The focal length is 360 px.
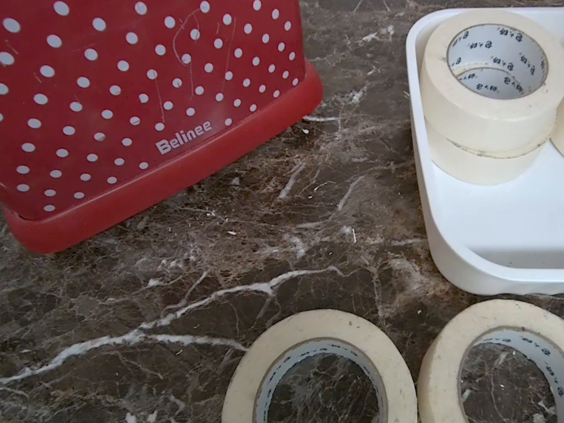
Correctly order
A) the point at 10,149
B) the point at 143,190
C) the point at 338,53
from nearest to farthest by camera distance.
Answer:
1. the point at 10,149
2. the point at 143,190
3. the point at 338,53

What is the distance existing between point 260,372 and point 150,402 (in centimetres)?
9.1

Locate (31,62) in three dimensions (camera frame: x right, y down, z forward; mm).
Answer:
(-129, -73, 233)

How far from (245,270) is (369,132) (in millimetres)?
174

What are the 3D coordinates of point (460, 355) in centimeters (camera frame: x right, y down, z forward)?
(11.2, 8.5, 20.7)

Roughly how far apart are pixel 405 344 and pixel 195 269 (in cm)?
17.5

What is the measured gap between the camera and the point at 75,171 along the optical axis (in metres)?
0.29

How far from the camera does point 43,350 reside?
11.65 inches

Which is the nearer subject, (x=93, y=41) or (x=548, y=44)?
(x=93, y=41)

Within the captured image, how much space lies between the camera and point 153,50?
256 millimetres

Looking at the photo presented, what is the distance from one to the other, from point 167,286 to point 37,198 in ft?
0.33

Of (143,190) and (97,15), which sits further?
(143,190)

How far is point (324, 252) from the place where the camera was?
299 millimetres

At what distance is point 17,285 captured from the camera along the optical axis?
32.7cm

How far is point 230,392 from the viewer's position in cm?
22.2

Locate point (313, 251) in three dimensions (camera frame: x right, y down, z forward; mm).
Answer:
(28, 32, 301)

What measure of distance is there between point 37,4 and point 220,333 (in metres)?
0.20

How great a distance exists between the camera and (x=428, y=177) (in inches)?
9.28

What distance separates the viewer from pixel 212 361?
0.885ft

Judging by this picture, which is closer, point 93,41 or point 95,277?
point 93,41

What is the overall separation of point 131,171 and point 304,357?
0.607ft

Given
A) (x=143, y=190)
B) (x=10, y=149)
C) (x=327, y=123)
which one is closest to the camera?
(x=10, y=149)

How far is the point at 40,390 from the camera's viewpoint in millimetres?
281
